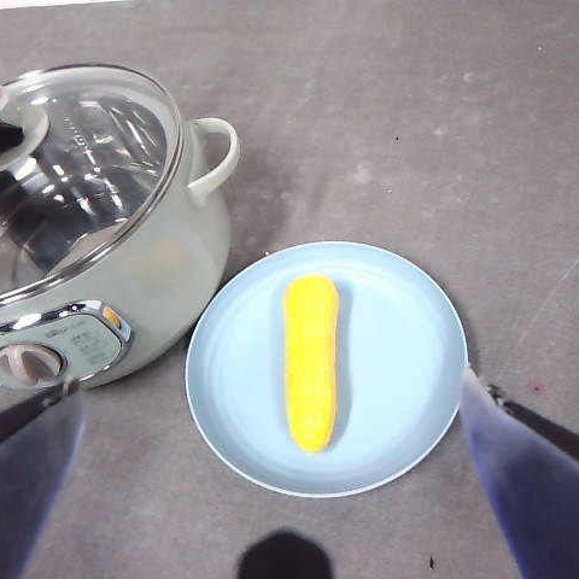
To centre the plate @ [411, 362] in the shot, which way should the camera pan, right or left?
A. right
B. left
A. right
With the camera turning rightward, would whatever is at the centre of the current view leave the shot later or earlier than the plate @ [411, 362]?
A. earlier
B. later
A. earlier
